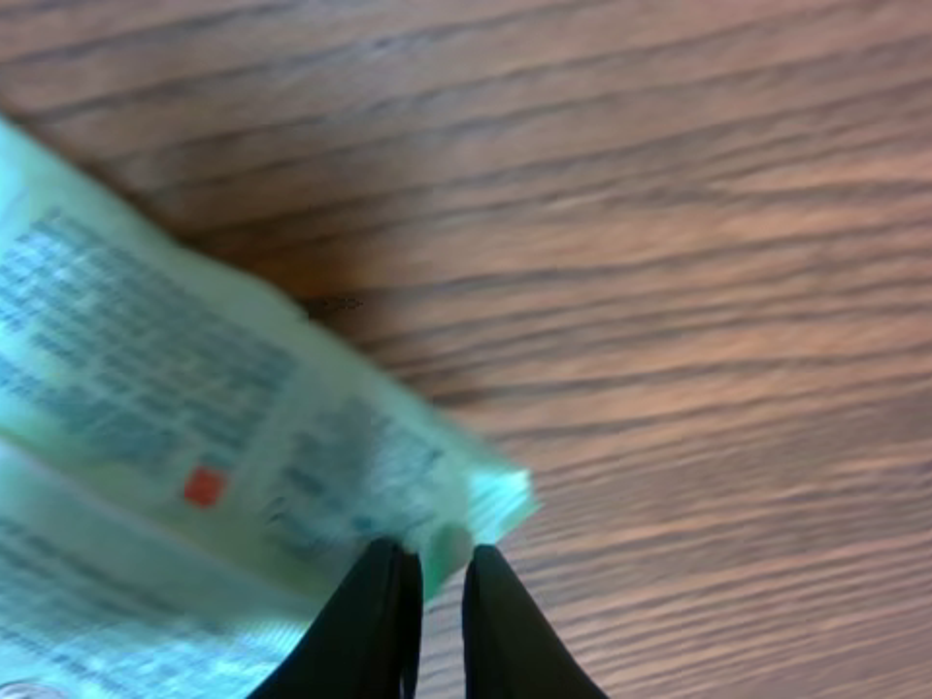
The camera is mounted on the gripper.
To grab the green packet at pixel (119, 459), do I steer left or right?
Left.

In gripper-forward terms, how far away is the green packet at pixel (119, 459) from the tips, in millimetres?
6 millimetres.

